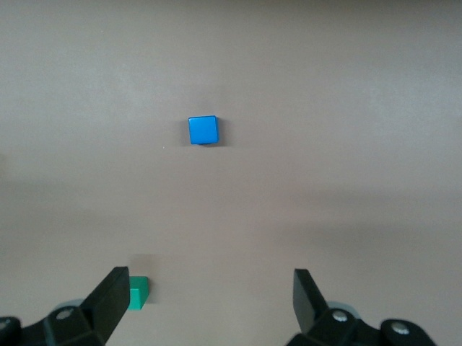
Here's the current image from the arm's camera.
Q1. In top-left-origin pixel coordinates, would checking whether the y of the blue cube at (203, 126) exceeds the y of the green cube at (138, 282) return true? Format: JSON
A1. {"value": "no"}

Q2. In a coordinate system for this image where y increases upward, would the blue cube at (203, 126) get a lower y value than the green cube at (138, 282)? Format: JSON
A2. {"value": "no"}

